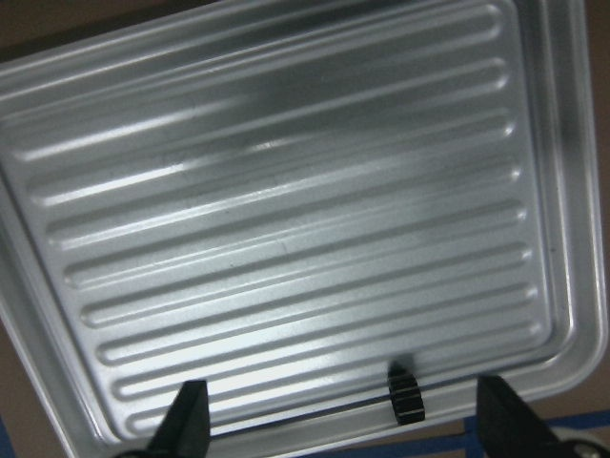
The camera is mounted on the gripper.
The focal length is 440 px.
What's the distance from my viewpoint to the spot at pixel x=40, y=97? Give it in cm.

I'd estimate 17.9 cm.

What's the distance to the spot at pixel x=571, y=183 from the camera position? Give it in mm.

194 mm from the camera.

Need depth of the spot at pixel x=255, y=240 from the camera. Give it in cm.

19.8 cm or so.

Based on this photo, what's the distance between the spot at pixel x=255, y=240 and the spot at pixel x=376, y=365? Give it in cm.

My estimate is 8.6 cm.

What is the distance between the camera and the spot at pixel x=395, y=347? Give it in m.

I'd say 0.214 m.

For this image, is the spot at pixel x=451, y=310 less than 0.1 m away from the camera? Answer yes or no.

no

